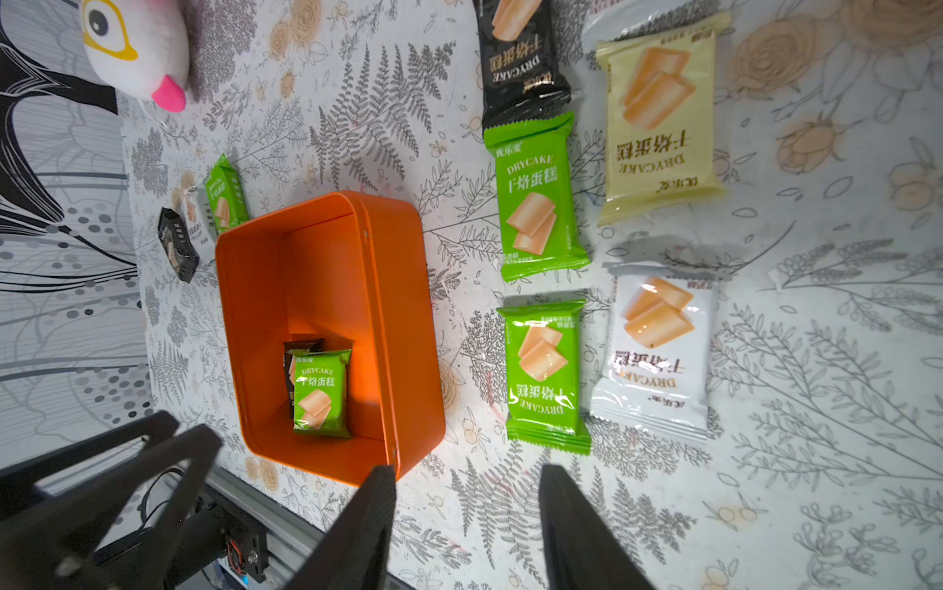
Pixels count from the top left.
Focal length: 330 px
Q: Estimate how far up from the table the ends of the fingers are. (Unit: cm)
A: About 12.2 centimeters.
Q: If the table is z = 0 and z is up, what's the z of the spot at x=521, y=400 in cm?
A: About 1.5 centimeters.
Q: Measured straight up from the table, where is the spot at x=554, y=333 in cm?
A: About 1.5 centimeters.
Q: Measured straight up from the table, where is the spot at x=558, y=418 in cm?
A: About 1.6 centimeters.
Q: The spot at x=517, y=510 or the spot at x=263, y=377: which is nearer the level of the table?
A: The spot at x=517, y=510.
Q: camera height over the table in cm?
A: About 19.8 centimeters.
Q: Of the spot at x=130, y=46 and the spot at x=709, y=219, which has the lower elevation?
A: The spot at x=709, y=219.
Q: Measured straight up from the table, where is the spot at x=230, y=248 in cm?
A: About 4.9 centimeters.
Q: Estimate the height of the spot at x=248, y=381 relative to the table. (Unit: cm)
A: About 4.9 centimeters.
